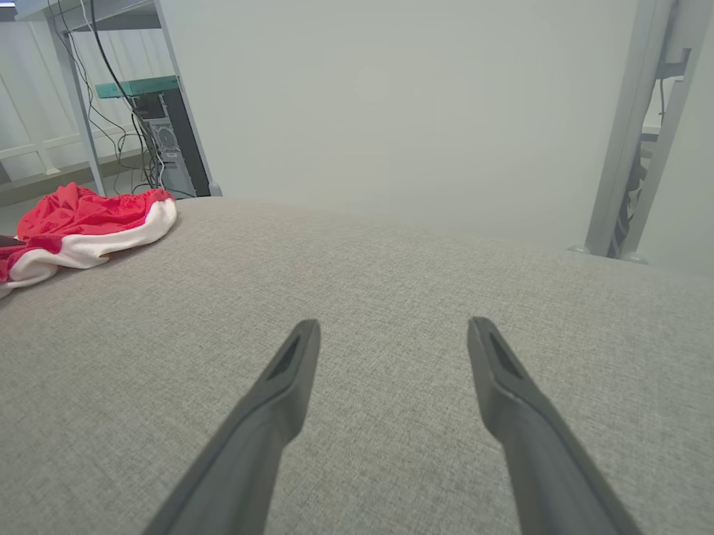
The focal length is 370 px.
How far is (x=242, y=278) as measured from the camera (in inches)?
10.64

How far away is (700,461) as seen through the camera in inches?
4.29

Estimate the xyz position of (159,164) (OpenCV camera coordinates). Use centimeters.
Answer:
(-75.0, -38.9, 148.3)

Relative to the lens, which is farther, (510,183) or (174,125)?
(174,125)

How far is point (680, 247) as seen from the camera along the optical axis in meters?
0.46

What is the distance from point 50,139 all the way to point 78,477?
7.766ft

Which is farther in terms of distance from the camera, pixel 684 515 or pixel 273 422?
pixel 684 515

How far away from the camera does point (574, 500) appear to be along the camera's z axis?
0.05 metres

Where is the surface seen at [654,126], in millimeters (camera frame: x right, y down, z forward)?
(374, -179, 437)

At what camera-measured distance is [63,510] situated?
0.13 metres

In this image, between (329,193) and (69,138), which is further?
(69,138)

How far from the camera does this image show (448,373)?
0.532 ft

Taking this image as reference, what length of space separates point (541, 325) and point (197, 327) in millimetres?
193

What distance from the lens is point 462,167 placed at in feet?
2.00

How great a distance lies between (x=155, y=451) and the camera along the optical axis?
147 mm

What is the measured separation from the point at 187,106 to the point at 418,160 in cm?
65.8

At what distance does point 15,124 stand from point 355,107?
6.482ft

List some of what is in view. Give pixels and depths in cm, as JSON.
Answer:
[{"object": "computer tower", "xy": [165, 141], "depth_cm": 144.6}, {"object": "garment", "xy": [85, 215], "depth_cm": 38.5}]
